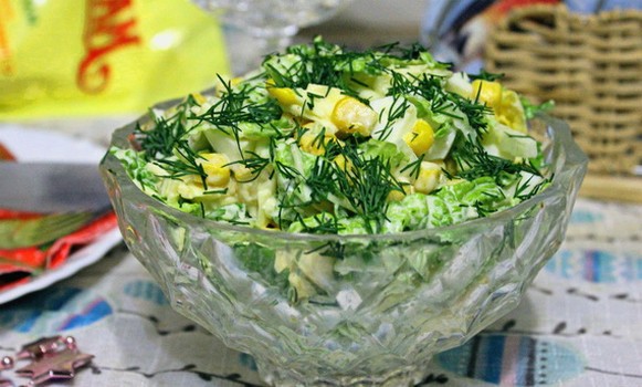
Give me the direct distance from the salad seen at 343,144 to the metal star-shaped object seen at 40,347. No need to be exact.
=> The segment joining the salad seen at 343,144 and the metal star-shaped object seen at 40,347 has a length of 5 inches.
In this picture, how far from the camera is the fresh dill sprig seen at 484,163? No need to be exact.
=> The depth of the fresh dill sprig seen at 484,163 is 15 inches.
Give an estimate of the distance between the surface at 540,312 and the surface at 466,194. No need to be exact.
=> Taking depth into account, the surface at 540,312 and the surface at 466,194 are 4 inches apart.
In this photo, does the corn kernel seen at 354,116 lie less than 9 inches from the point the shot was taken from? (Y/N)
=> N.
